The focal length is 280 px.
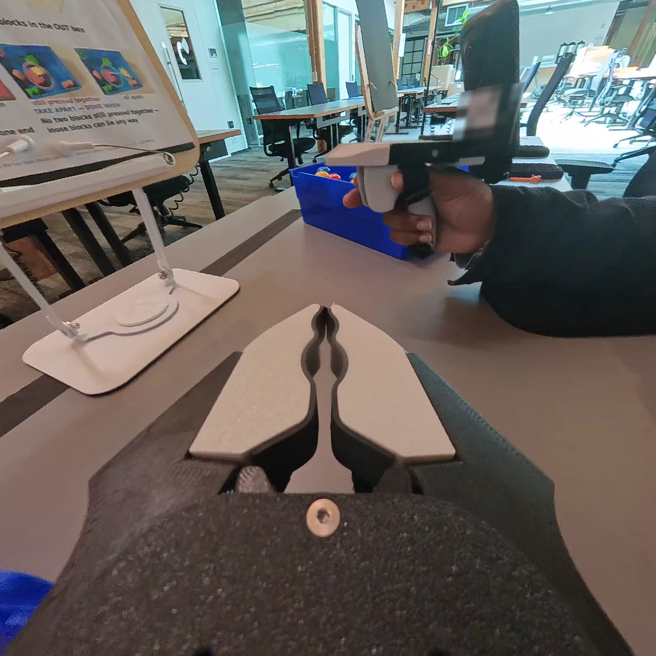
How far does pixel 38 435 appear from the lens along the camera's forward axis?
24.3 cm

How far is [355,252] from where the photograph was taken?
18.82 inches

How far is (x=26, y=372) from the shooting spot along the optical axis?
304mm

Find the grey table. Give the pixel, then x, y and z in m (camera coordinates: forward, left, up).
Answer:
(526, 393), at (0.245, -0.177, -0.058)

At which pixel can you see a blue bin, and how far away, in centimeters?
[340,220], 50.3 centimeters

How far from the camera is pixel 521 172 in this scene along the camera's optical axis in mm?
783

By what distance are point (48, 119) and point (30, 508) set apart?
0.319 meters

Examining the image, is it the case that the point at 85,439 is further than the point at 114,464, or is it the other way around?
the point at 85,439

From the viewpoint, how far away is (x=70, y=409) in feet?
0.864

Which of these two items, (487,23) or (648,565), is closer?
(648,565)

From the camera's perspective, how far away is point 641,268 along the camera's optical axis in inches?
10.59

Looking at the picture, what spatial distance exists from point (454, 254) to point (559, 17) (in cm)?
784.9

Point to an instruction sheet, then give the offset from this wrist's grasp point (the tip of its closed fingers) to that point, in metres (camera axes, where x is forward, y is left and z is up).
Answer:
(81, 89), offset (0.117, 0.232, 0.217)

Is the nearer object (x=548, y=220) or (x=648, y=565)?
(x=648, y=565)

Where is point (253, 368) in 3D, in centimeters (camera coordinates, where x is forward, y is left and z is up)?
(8.7, 2.4, -1.3)

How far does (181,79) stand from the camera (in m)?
4.449

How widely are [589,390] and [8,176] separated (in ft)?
1.709

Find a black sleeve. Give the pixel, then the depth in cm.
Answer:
(575, 266), 27.6 cm

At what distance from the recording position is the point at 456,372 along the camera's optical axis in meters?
0.267

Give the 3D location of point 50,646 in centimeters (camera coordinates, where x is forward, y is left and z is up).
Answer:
(3.6, 3.6, -4.2)

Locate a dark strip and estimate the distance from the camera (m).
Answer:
(248, 241), 0.542 m

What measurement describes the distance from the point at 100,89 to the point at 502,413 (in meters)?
0.485
